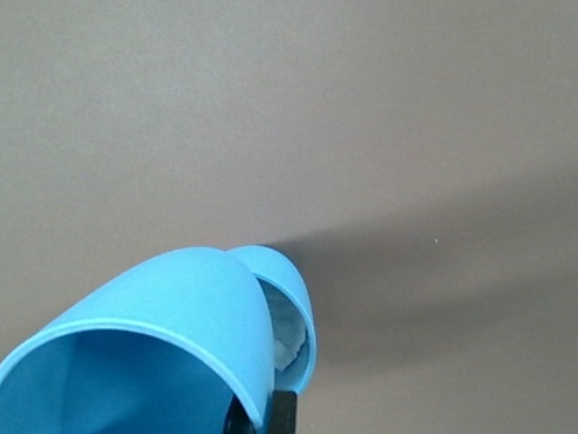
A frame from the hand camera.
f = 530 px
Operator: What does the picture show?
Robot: Two light-blue, cup-like objects, one with something whitish inside, sit at the lower left against a plain grey-brown surface, with a dark gripper part at the bottom edge.
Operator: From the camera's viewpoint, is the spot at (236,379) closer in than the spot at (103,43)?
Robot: yes
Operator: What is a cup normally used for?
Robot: It is normally used for holding drinks.
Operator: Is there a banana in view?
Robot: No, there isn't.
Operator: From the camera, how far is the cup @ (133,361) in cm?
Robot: The cup @ (133,361) sits about 20.2 centimetres away.
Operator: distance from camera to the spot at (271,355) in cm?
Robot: That's 17.1 centimetres.
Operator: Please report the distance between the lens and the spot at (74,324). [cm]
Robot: It's about 12.5 centimetres away.
